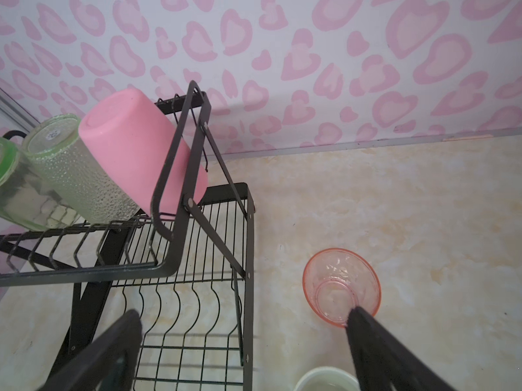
**Question:** Need the left-right offset of the opaque pink cup at (125, 129) wrt the fingertips.
**Answer:** Estimate: 0.084 m left.

**Question:** How far ahead of the fingertips, along the approach axis, is the opaque pink cup at (125, 129)?
**Answer:** Estimated 0.104 m.

